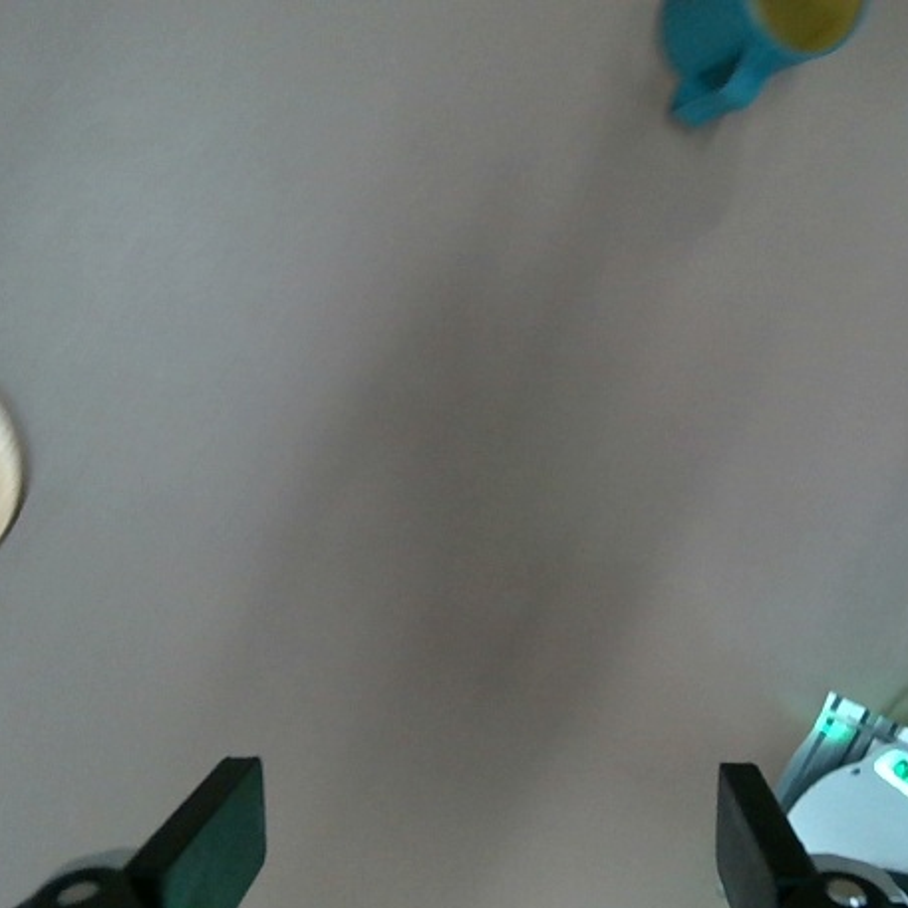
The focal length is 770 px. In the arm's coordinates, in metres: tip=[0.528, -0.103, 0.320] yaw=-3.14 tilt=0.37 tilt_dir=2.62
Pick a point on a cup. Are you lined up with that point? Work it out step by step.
Cup: pixel (724, 44)
Going straight down, the gripper lands at: (352, 456)
Offset right in the image: about 0.213 m
Offset up in the image: about 0.225 m
Image right, in the arm's axes = (cos(yaw), sin(yaw)) = (cos(-3.14), sin(-3.14)) = (-1.000, -0.002)
Image up, in the arm's axes = (-sin(yaw), cos(yaw)) = (0.002, -1.000)
Move = offset right * image right + offset up * image up = 0.213 * (-1.000, -0.002) + 0.225 * (0.002, -1.000) = (-0.213, -0.225) m
Goal = tip + move = (0.528, -0.103) + (-0.213, -0.225) = (0.315, -0.328) m
Distance to move = sqrt((-0.213)^2 + (-0.225)^2) = 0.310 m
Lined up (within 0.02 m)? 0.310 >= 0.02, so no
